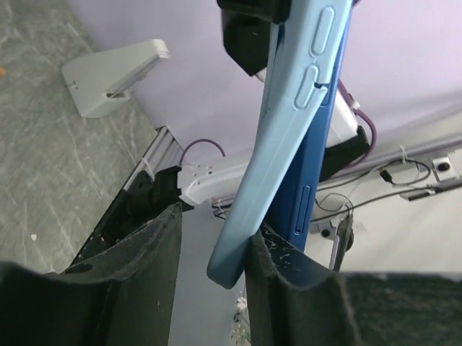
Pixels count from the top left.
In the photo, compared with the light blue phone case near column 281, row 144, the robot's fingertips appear lower.
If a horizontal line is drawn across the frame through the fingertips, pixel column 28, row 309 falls below it.
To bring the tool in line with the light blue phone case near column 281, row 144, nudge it right.
